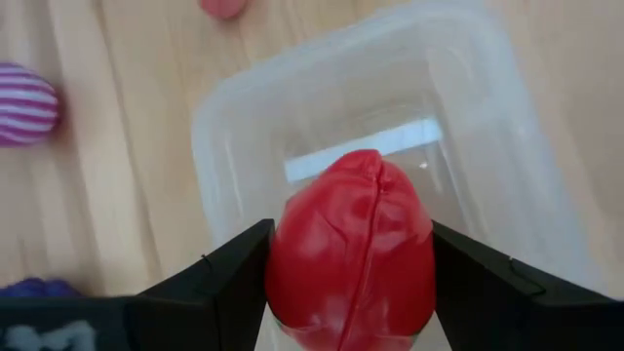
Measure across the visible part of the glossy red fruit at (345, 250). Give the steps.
Real size ~ 4.0 cm
Opposite edges: (271, 250), (432, 250)
Size in pixels = 432 - 271 = 161 px
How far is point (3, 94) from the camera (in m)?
0.189
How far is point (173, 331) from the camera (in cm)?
4.5
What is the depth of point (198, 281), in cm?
6.3
